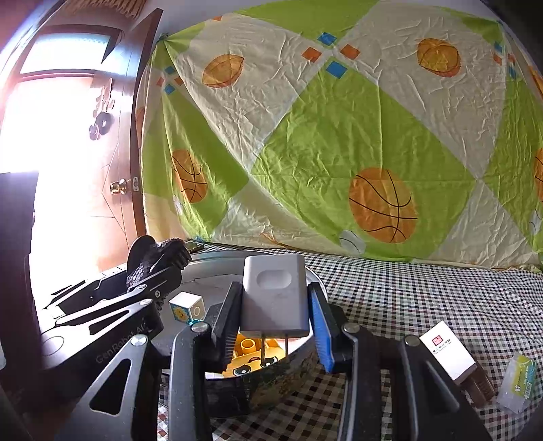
### Is the smooth white boxy charger at [275, 295] at less than 0.07 meters from the camera? (Y/N)
N

### How far does the camera sit from pixel [112, 129]? Roughly is fine. Reply in plain English.
Pixel [112, 129] lies at roughly 0.63 meters from the camera.

### How far does pixel [439, 286] lie from the point of view of this shot? Roughly is fine. Reply in plain English.
The camera sees pixel [439, 286] at a depth of 0.29 meters.

### what depth is pixel [444, 256] at
Roughly is fine. Reply in plain English.
Pixel [444, 256] sits 0.35 meters from the camera.

### i need the depth for pixel [254, 64]
Roughly is fine. Reply in plain English.
From the lens, pixel [254, 64] is about 0.39 meters away.

### What's the range from the camera to pixel [115, 210]? Roughly is fine. Reply in plain English.
From the viewpoint of this photo, pixel [115, 210] is 0.72 meters away.

### Which one is closer to the lens, pixel [228, 336] or pixel [337, 160], in this image? Reply in plain English.
For pixel [228, 336] versus pixel [337, 160], closer to the camera is pixel [228, 336].

### What's the 3D distance pixel [112, 129] to the smooth white boxy charger at [275, 295]? Roughly is fine. Reply in plain English.
The distance from pixel [112, 129] to the smooth white boxy charger at [275, 295] is 1.01 meters.

